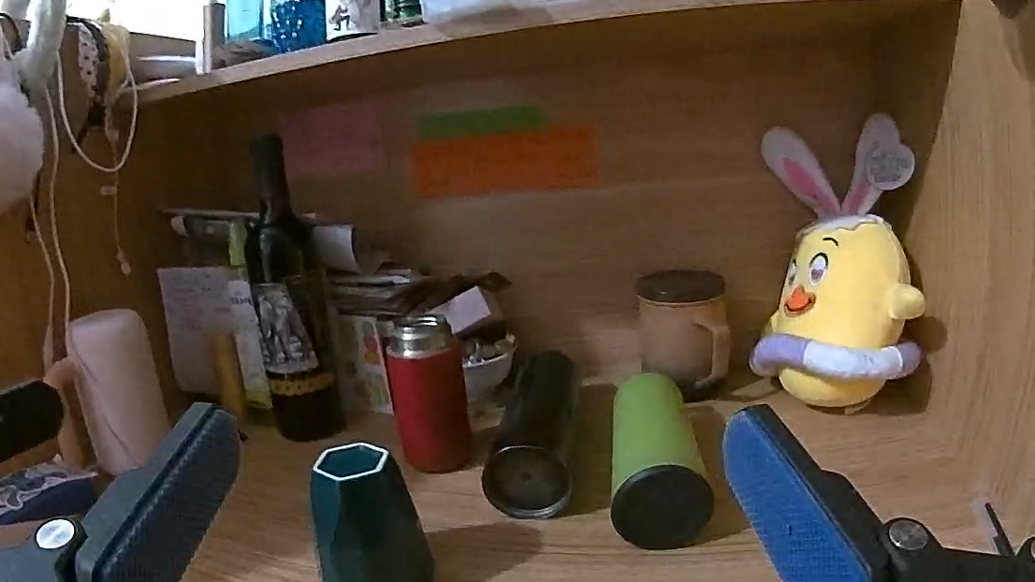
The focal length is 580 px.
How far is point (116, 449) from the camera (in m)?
0.419
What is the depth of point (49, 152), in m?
0.428
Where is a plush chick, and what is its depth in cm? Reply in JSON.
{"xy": [851, 297], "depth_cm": 41.6}
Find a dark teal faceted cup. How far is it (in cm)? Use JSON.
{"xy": [367, 529], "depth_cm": 29.5}
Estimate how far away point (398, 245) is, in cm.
68.8
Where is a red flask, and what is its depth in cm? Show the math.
Location: (424, 360)
Endpoints: (392, 399), (465, 390)
Apparent size = √((465 − 392)² + (399 − 390)²) = 74 px
Actual size ≈ 6.1 cm
Depth = focal length × actual size / apparent size = 580 × 6.1 / 74 = 47.8 cm
